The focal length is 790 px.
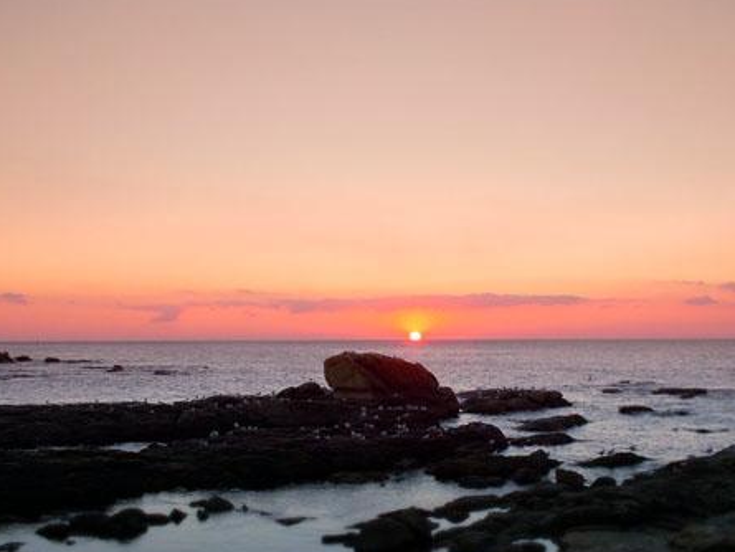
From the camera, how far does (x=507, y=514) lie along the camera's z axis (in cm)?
2564

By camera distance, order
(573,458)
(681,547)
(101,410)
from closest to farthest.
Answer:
(681,547) → (573,458) → (101,410)

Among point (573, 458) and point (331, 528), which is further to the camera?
point (573, 458)

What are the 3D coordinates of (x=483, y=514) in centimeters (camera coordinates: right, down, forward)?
(409, 844, 2780)

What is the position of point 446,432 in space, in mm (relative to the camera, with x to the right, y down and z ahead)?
(4732, 9306, 46949)

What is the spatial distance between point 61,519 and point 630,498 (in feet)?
64.6

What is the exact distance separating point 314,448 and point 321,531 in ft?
43.3

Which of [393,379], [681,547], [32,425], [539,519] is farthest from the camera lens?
[393,379]

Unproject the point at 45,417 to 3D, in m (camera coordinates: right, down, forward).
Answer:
(-20.78, 9.17, 53.28)

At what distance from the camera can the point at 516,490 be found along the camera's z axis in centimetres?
3250

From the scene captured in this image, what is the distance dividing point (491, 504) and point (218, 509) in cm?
1009

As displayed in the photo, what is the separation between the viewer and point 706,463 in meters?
32.9

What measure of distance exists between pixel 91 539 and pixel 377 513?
32.3 ft

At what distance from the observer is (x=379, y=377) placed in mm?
70507

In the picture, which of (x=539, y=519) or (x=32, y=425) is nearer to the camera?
(x=539, y=519)

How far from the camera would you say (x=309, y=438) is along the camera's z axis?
43.8 metres

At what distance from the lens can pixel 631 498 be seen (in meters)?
25.3

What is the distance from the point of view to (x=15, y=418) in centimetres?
5213

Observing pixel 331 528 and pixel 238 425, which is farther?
pixel 238 425

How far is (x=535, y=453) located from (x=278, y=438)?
47.1 ft

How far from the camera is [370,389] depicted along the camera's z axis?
2737 inches

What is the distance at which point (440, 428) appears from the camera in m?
50.9

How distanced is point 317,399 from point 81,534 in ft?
129
